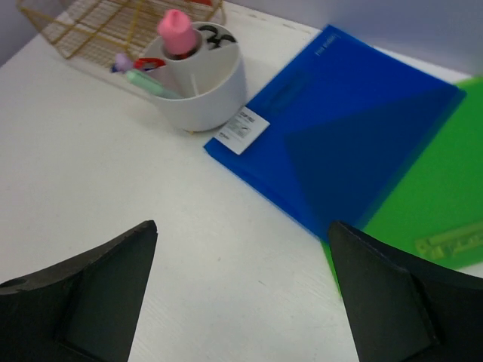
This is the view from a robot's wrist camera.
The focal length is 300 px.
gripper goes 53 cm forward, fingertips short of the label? no
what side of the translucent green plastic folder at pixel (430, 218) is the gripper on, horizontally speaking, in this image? left
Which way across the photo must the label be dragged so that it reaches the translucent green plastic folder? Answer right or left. right
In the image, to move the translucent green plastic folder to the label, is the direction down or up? up
